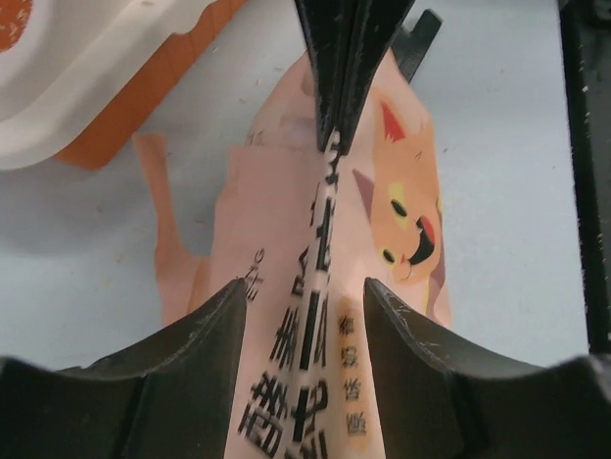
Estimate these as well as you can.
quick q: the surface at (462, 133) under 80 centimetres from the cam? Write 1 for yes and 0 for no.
1
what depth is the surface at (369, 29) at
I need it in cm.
around 11.0 centimetres
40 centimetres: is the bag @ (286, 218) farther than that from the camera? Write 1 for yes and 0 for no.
0
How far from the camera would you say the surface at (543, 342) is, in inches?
around 11.3 inches
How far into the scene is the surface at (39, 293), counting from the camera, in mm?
around 297 millimetres
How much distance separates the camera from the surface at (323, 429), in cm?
around 13.9 centimetres
